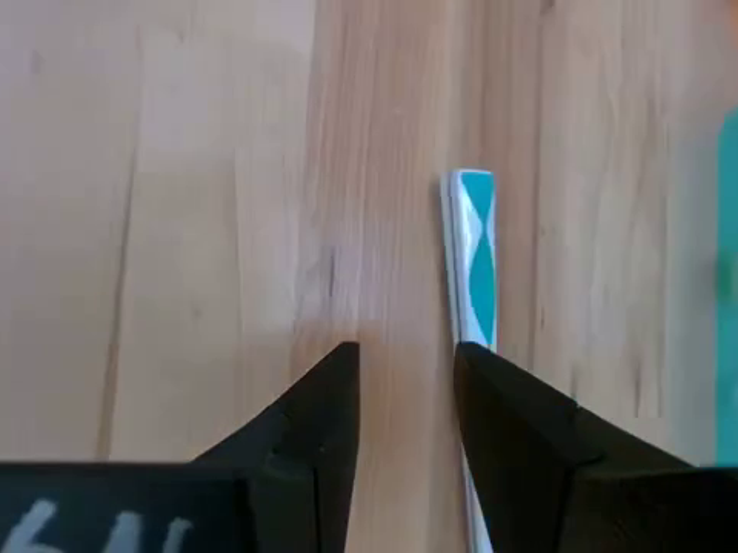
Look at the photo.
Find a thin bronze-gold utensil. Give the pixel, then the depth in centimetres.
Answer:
I can't see the thin bronze-gold utensil here.
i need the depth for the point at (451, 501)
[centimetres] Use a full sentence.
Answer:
Looking through the camera, the point at (451, 501) is about 15.7 cm away.
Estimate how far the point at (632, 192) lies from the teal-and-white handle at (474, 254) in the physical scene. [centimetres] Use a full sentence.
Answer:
The actual distance between the teal-and-white handle at (474, 254) and the point at (632, 192) is close to 8.3 cm.
